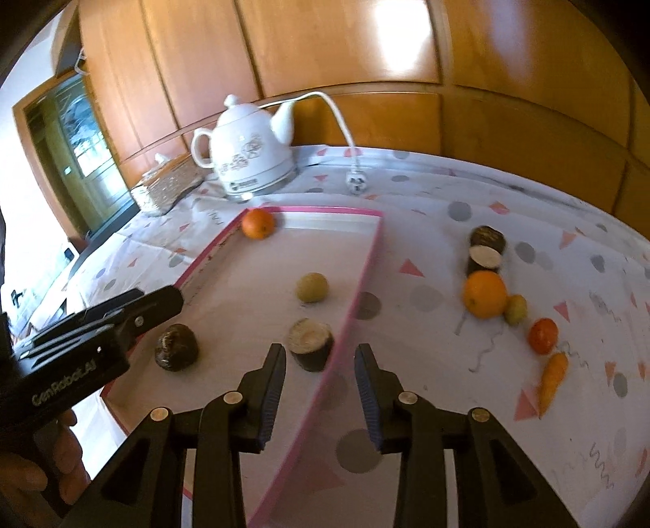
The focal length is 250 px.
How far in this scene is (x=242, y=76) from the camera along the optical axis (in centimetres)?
40.8

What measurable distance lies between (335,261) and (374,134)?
1.026 feet

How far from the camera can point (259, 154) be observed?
0.371 meters

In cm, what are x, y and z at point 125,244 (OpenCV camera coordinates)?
(-45.7, -9.1, 45.7)

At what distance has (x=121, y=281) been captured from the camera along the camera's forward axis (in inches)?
13.65

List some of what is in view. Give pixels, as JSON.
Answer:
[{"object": "clothed table", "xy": [528, 195]}]

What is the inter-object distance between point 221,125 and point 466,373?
49.2 centimetres

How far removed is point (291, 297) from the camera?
233 mm

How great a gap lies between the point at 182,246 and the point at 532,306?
47.8cm

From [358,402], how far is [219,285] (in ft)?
0.633

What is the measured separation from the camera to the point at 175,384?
18.6 cm

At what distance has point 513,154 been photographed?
11.21 inches

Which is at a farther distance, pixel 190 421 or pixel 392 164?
pixel 392 164

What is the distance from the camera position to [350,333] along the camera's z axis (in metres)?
0.196

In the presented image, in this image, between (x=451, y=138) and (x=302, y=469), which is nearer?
(x=302, y=469)

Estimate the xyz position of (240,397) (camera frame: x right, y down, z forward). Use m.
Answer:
(-0.026, 0.039, 0.076)

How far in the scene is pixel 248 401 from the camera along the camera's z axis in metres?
0.076

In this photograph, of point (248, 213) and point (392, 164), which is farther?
point (392, 164)
